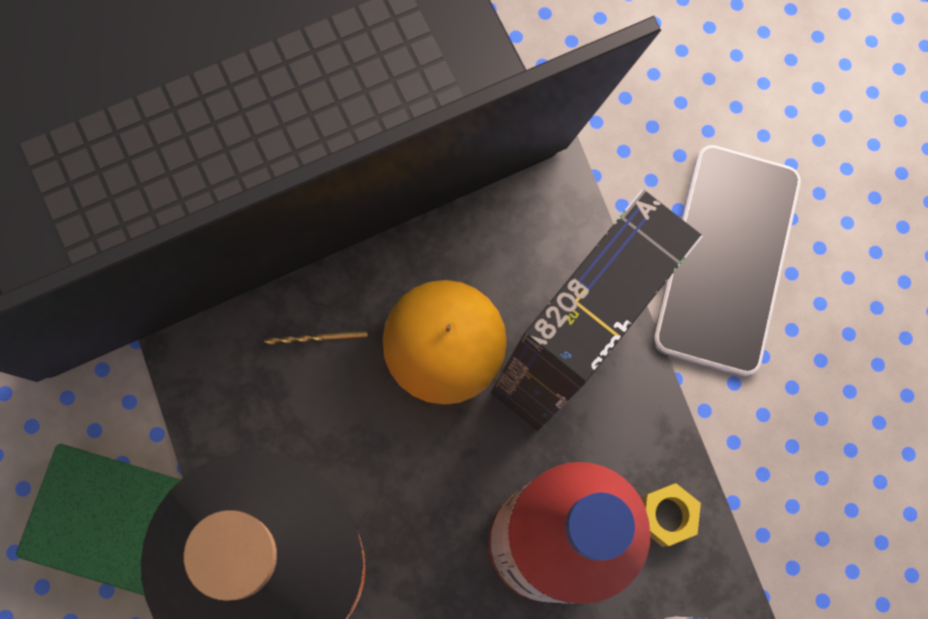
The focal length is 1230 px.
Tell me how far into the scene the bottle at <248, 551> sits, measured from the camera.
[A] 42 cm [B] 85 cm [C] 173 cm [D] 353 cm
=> [A] 42 cm
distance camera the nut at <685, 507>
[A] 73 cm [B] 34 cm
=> [A] 73 cm
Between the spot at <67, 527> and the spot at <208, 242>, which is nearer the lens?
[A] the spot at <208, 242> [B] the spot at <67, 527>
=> [A] the spot at <208, 242>
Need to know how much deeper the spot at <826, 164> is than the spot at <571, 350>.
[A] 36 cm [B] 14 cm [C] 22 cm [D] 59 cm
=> [C] 22 cm
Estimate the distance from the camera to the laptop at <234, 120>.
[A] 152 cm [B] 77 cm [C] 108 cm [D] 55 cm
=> [B] 77 cm
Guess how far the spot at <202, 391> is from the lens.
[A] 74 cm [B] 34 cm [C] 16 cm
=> [A] 74 cm
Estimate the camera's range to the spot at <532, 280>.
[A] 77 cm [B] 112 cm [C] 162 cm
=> [A] 77 cm
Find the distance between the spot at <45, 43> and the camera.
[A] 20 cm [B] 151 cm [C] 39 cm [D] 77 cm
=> [D] 77 cm
